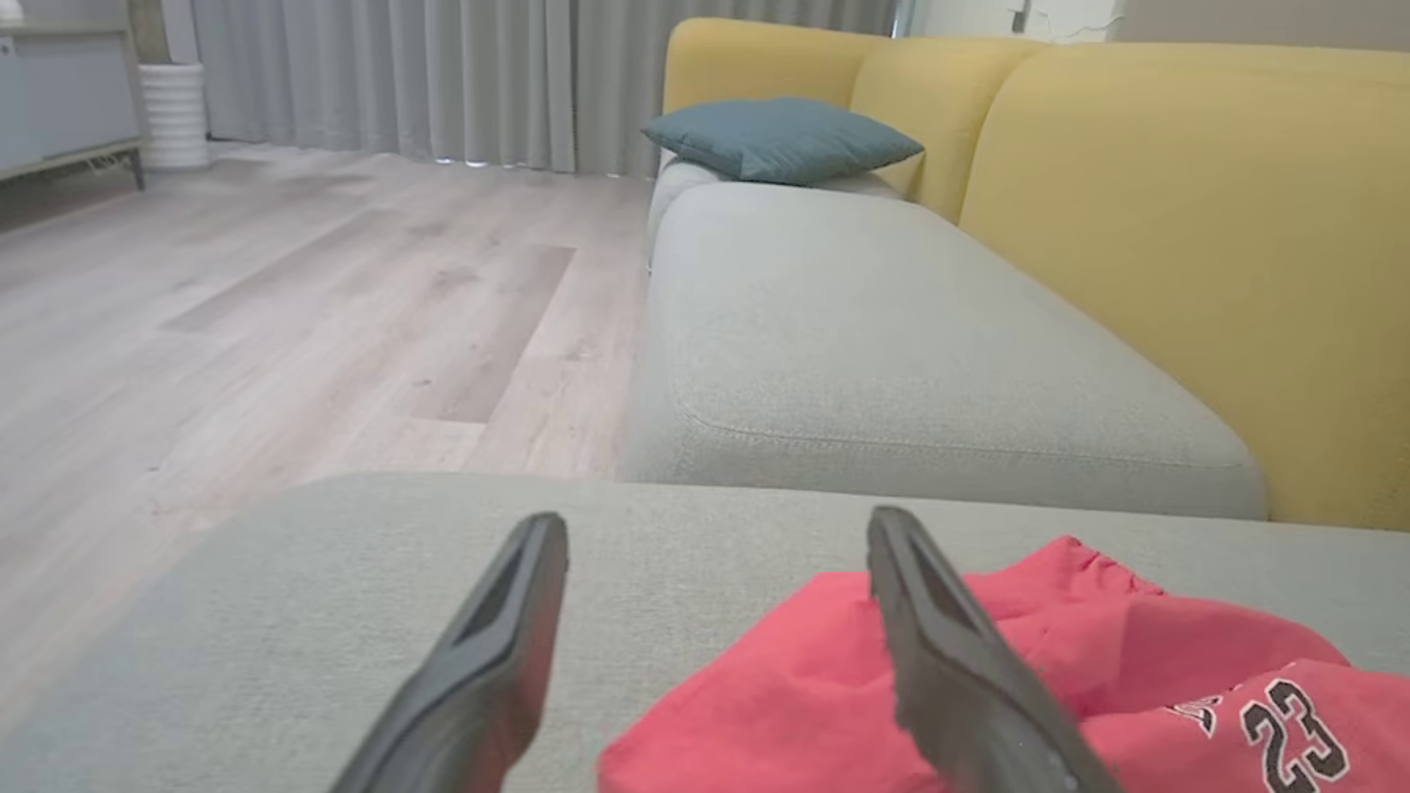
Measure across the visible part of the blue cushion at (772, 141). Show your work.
Real span ≈ 60.0 cm
Endpoints: (652, 141), (914, 141)
Span in the image = 914 - 652 = 262 px
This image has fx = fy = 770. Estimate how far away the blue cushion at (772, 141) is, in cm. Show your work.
Distance = focal length · real span / span in the image = 770 · 60.0 / 262 = 176.3 cm
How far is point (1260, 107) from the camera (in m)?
0.791
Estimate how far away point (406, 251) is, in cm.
215.1
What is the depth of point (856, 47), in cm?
259.8
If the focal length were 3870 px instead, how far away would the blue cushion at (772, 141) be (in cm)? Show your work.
Distance = focal length · real span / span in the image = 3870 · 60.0 / 262 = 886.3 cm
